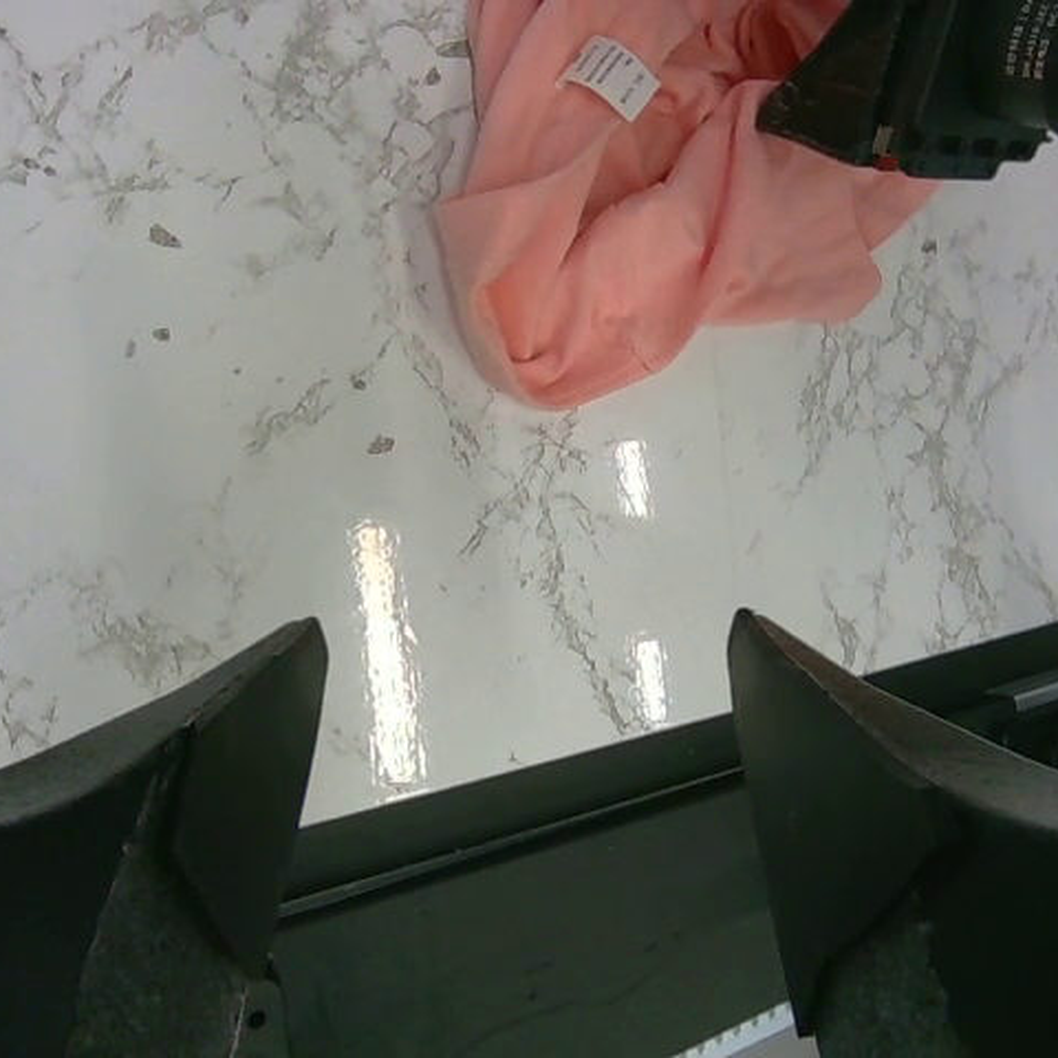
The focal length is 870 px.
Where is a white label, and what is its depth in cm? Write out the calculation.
Position in the image: (605, 67)
Edge pixels: (579, 56), (652, 98)
Apparent span = sqrt((652 - 579)^2 + (98 - 56)^2) = 84 px
Actual span ≈ 3.3 cm
Distance from the camera = focal length * actual span / apparent span = 870 * 3.3 / 84 = 34.2 cm
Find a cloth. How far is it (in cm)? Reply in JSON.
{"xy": [600, 236], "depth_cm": 34.4}
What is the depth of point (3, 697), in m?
0.276
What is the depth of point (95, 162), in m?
0.287
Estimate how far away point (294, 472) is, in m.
0.318
